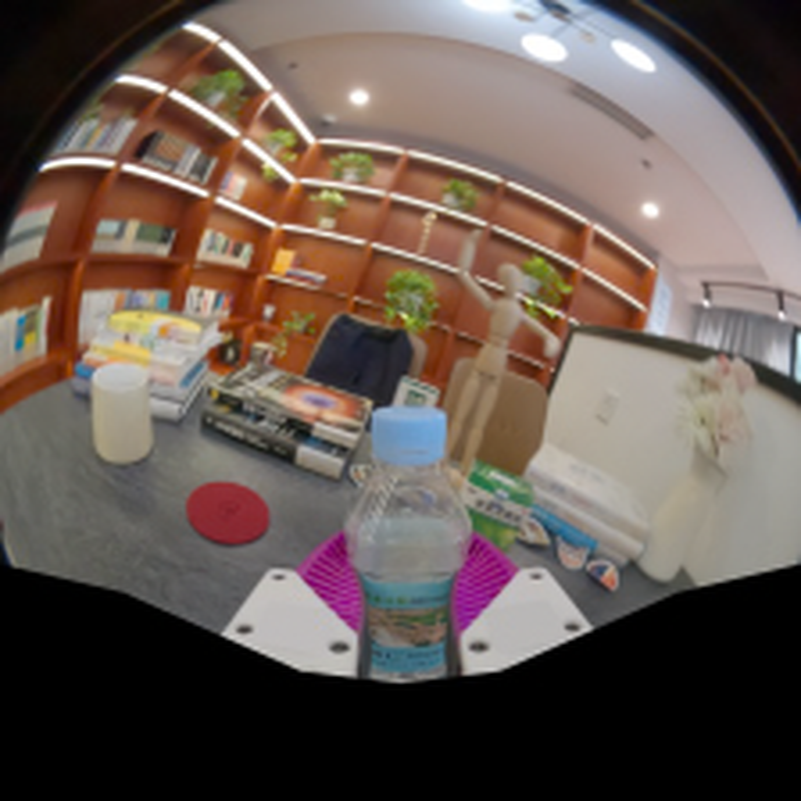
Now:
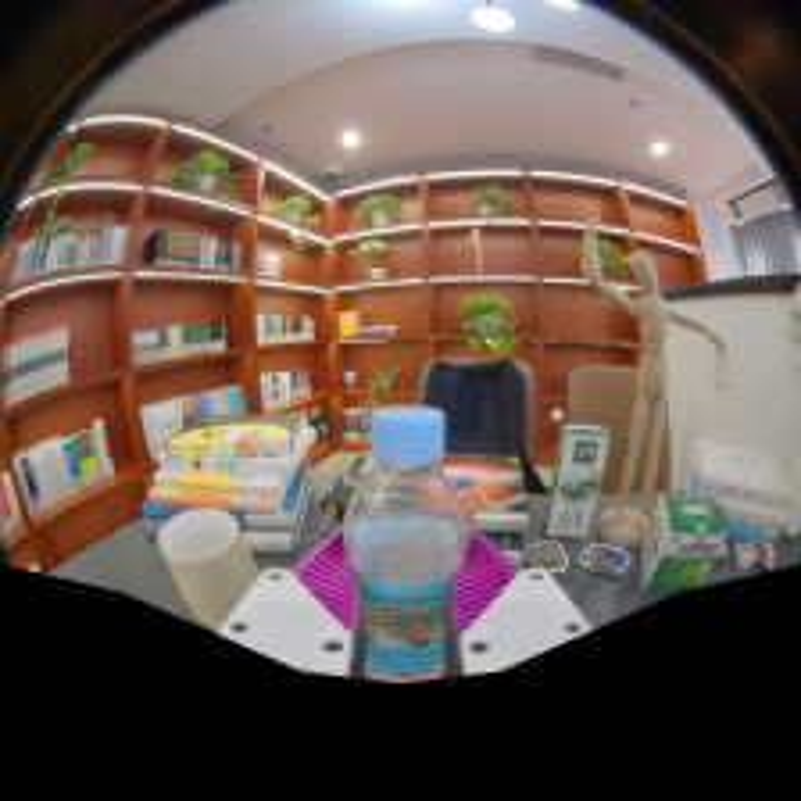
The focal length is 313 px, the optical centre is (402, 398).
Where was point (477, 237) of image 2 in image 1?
[431, 221]
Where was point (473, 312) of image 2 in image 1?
[400, 286]
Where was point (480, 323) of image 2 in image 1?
[403, 298]
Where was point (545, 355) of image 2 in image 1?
[453, 345]
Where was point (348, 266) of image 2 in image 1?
[303, 209]
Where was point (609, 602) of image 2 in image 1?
hidden
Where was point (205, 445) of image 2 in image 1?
[136, 323]
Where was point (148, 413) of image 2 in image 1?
[87, 299]
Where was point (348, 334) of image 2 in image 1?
[279, 271]
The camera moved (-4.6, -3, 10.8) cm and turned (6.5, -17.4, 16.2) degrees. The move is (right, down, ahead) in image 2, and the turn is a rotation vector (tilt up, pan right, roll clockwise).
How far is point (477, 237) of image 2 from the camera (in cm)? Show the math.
Match in image 1: (431, 221)
Lens distortion: too large to triangulate
Depth ≈ 194.8 cm
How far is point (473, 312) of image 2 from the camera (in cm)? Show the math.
Match in image 1: (400, 286)
Lens distortion: small
Corrected for the turn = (400, 286) rotated by (-6.5, 17.4, -16.2) degrees = (468, 313)
Shift in x = 468 − 473 = -5 px, too small to triangulate
Depth ≈ 200.6 cm
